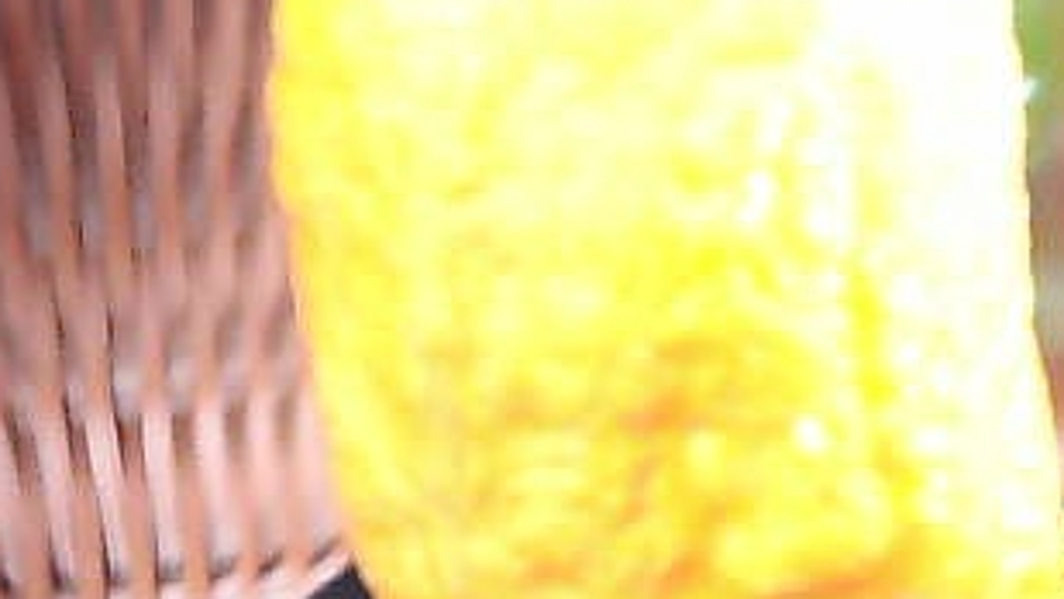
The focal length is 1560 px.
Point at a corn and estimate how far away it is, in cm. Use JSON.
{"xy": [645, 98], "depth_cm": 8.2}
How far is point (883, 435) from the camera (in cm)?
8.4
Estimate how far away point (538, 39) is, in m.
0.082
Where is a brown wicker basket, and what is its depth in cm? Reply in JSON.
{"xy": [43, 494], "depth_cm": 17.5}
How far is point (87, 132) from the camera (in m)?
0.175
